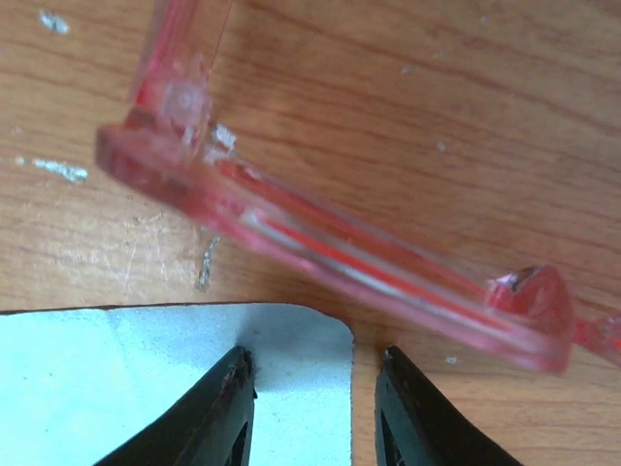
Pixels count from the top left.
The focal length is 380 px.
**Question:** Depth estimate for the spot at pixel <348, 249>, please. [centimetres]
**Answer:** That's 8.2 centimetres.

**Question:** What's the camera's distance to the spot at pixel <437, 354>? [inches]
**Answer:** Looks like 3.7 inches.

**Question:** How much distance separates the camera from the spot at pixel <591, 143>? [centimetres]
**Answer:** Somewhere near 7.3 centimetres.

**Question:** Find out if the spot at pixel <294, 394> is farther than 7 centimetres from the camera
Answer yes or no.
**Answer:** Yes

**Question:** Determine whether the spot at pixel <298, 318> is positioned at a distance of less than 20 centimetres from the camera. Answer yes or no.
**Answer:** Yes

